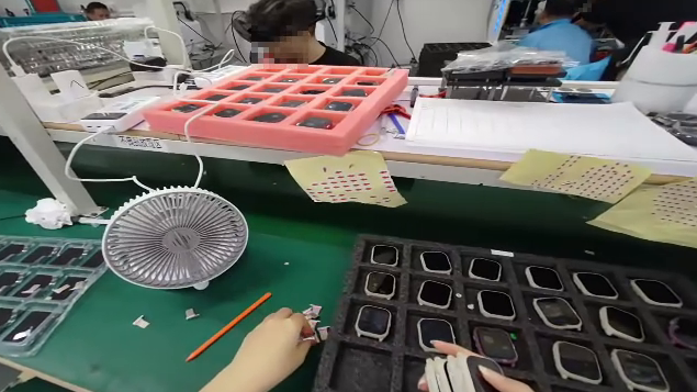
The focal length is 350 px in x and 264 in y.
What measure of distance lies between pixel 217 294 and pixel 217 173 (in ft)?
2.299

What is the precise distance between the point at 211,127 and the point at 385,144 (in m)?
0.232

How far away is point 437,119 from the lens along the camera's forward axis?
50.8cm

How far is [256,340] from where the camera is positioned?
36.2cm

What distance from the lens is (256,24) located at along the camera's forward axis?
97.8 centimetres

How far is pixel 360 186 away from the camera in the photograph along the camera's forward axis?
0.485 m

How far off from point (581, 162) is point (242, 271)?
481 mm

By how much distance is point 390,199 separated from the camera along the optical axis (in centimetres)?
50.7

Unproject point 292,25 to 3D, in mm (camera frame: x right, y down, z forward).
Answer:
(-159, -638, 943)

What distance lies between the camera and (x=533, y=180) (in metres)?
0.422

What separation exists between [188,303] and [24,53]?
0.701m

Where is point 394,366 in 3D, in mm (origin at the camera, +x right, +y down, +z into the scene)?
(45, 235, 387)

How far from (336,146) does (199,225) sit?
0.719 feet

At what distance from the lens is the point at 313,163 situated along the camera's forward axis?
0.474 meters

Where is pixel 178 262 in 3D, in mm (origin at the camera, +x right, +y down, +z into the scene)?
(-213, 109, 419)

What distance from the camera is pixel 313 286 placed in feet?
1.732

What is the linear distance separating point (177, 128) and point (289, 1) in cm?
77.9

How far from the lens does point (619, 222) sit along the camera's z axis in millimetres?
454
